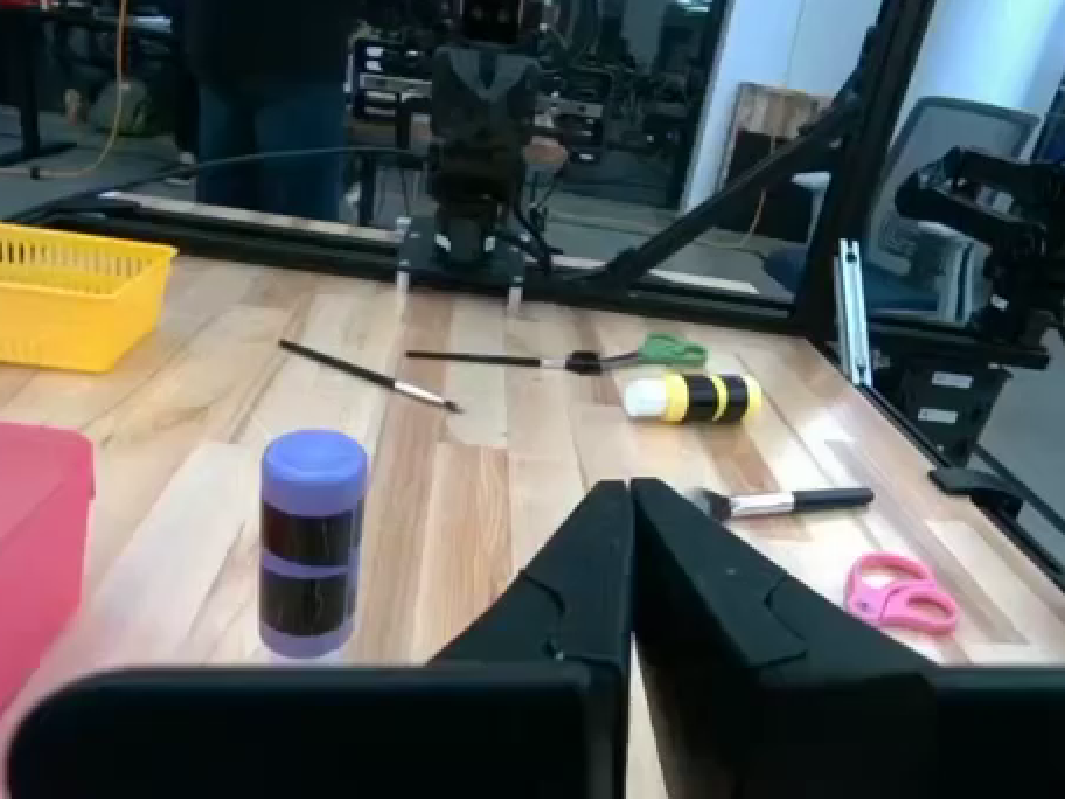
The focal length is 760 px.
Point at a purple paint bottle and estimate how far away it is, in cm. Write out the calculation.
Pixel: (316, 463)
Edge pixels: (263, 543), (359, 545)
Span in pixels = sqrt((359 - 263)^2 + (545 - 543)^2) = 96 px
Real span ≈ 3.0 cm
Distance = focal length * real span / span in pixels = 760 * 3.0 / 96 = 23.8 cm
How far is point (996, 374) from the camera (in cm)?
81.8
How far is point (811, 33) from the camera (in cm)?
463.7
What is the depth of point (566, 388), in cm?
57.1
